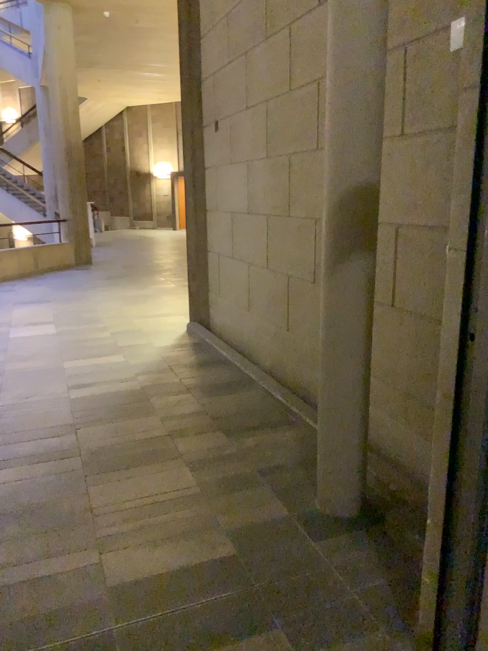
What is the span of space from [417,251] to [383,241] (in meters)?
0.20

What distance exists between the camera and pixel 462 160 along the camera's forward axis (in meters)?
1.32

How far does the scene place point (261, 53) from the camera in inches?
150

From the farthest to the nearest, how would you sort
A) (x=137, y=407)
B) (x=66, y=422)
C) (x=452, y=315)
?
(x=137, y=407), (x=66, y=422), (x=452, y=315)

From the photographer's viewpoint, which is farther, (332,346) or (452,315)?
(332,346)

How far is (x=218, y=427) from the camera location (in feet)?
10.8

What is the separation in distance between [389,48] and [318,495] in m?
1.94

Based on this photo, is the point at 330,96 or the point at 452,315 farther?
the point at 330,96

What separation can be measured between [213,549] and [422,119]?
1.98 metres

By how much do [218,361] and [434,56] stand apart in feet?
9.60

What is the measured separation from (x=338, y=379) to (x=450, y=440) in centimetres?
75

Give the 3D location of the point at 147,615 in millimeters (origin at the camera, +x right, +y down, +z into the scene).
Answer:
(-318, 989, 1803)

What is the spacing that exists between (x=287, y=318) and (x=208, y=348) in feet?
4.39

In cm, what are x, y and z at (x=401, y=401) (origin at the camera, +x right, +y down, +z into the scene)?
(78, 41, 267)

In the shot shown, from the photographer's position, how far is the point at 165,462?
2850 mm

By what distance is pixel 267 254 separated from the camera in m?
4.00

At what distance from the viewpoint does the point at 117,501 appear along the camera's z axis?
248 centimetres

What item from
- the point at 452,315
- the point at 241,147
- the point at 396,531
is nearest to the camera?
the point at 452,315

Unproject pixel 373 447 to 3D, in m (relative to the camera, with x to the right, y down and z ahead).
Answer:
(0.66, 0.65, 2.72)

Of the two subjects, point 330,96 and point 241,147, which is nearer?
point 330,96

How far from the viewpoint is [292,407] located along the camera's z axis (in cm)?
358

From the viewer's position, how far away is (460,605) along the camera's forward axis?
1317mm

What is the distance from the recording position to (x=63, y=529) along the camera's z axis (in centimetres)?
228
